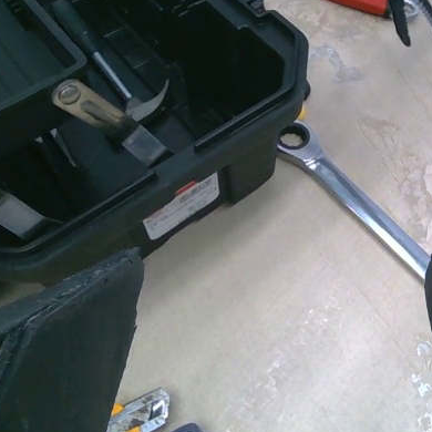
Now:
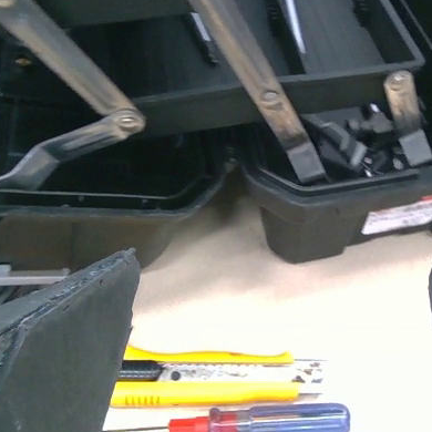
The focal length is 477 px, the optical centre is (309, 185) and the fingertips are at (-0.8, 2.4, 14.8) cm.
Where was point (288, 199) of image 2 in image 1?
[14, 267]
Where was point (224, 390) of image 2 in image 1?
out of view
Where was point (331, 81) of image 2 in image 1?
out of view
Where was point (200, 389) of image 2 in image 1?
out of view
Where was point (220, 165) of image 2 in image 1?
out of view
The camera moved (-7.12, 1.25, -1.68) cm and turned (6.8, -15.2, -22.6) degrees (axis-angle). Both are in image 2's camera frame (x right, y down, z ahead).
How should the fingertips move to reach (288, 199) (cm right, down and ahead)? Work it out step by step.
Match in image 1: (14, 267)
Lens distortion: small
Without the rotation = (14, 267) rotated by (-6.8, 15.2, 22.6) degrees = (145, 227)
Disparity in x = 145 - 288 = -143 px
Pixels from centre = 145 - 309 = -164 px
Depth = (focal length · move right - pixels from centre · move ahead) / disparity = (477 · (-7.12) - (-164) · (-1.68)) / (-143) = (-3396.24 - 275.52) / (-143) = -3671.76 / (-143) = 25.7 cm
Right of the camera = (x - centre x) · depth / focal length = (288 - 309) · 25.7 / 477 = -1.1 cm
Down from the camera = (y - centre y) · depth / focal length = (199 - 185) · 25.7 / 477 = 0.8 cm
Offset = (right, down, depth) - fingertips = (-1.1, 0.8, 25.7) - (-0.8, 2.4, 14.8) = (-0.3, -1.6, 10.9) cm
If I closed now, would that point be between the fingertips? no
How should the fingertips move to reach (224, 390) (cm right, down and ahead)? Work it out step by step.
Match in image 1: out of view, so can't triangulate
Depth ≈ 27.6 cm
Right of the camera = (x - centre x) · depth / focal length = (224 - 309) · 27.6 / 477 = -4.9 cm
Down from the camera = (y - centre y) · depth / focal length = (390 - 185) · 27.6 / 477 = 11.9 cm
Offset = (right, down, depth) - fingertips = (-4.9, 11.9, 27.6) - (-0.8, 2.4, 14.8) = (-4.1, 9.5, 12.8) cm
If I closed now, would that point be between the fingertips? no
